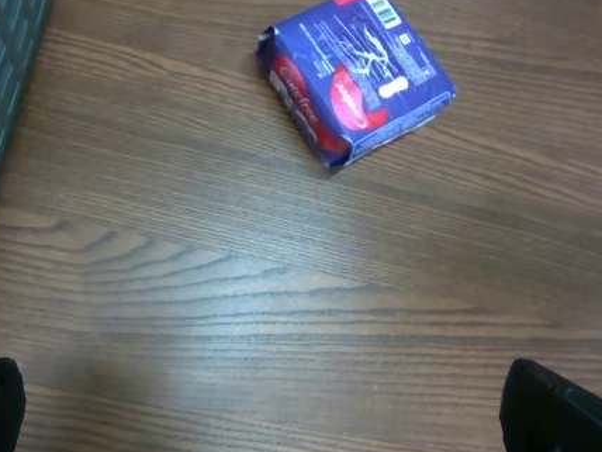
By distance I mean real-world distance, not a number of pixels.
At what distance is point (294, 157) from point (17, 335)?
25.9 centimetres

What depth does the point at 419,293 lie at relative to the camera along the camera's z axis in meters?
0.402

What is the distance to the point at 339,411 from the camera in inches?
14.23

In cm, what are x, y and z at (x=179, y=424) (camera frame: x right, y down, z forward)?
(-9.0, 14.5, 32.7)

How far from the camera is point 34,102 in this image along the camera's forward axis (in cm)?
35.0

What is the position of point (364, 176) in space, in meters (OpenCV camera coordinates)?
(0.056, -0.044, 0.414)

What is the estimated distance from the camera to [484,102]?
1.537 ft

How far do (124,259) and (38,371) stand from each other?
99 mm

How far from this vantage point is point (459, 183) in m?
0.439

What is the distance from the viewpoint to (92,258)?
1.102 feet

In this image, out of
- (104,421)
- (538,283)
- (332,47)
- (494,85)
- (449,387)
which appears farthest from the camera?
(494,85)

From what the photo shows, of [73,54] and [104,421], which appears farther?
[73,54]

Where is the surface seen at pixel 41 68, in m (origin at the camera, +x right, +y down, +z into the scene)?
(-0.216, -0.131, 0.358)

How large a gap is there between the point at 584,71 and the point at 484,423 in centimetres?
38.0

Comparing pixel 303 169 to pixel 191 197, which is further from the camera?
pixel 303 169

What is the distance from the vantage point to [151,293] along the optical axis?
0.342 m

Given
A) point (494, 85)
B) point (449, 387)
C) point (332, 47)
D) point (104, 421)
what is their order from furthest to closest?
point (494, 85) > point (449, 387) > point (332, 47) > point (104, 421)

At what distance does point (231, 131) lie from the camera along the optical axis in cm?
39.0

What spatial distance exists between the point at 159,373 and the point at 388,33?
1.076 ft

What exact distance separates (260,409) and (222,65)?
29.0 centimetres

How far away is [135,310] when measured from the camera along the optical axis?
336 millimetres

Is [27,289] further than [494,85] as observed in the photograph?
No

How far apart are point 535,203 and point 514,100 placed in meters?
0.107
